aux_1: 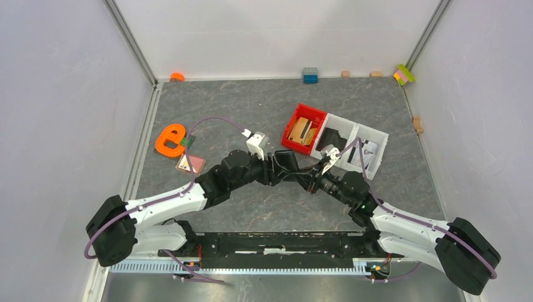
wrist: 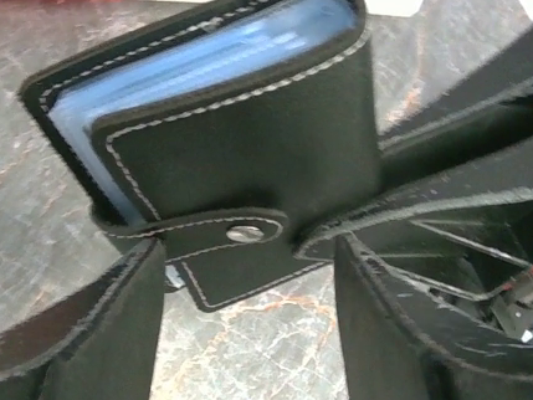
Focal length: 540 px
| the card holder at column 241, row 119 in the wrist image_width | 7.6 cm |
